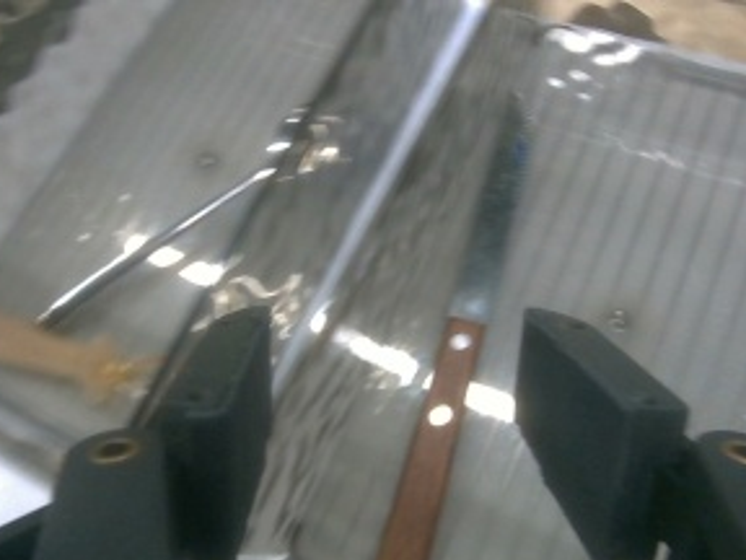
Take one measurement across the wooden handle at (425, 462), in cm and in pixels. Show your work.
True size: about 1.5 cm
Edge pixels: (406, 457), (449, 468)
Size in the image = sqrt((449 - 406)^2 + (468 - 457)^2) = 44 px
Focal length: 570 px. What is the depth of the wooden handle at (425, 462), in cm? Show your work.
Distance = focal length * true size / size in the image = 570 * 1.5 / 44 = 19.4 cm
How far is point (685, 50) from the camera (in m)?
0.240
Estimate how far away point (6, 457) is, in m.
0.224
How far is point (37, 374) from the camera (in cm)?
23.1
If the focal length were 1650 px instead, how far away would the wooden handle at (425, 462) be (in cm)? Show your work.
Distance = focal length * true size / size in the image = 1650 * 1.5 / 44 = 56.2 cm
